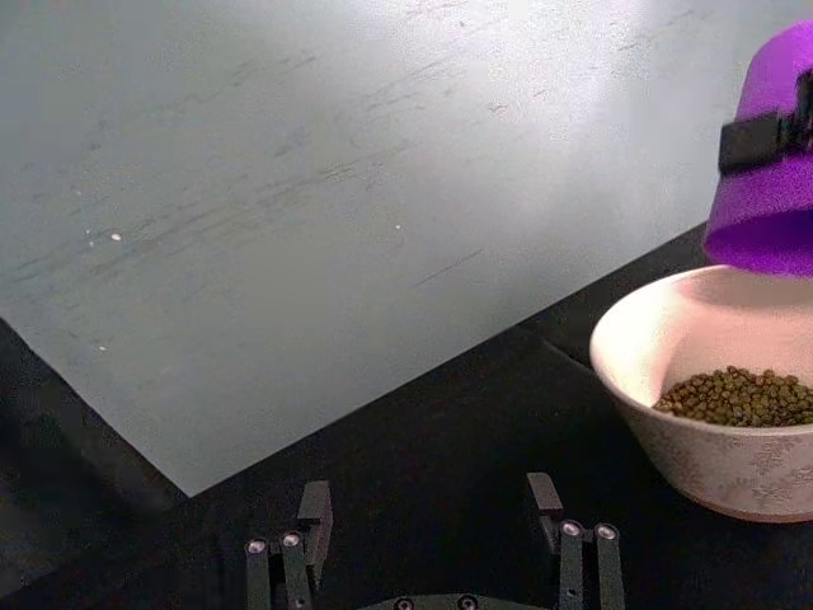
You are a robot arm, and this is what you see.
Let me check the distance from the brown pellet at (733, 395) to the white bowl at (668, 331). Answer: Looks like 0.047 meters.
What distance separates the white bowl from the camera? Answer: The white bowl sits about 0.293 meters away.
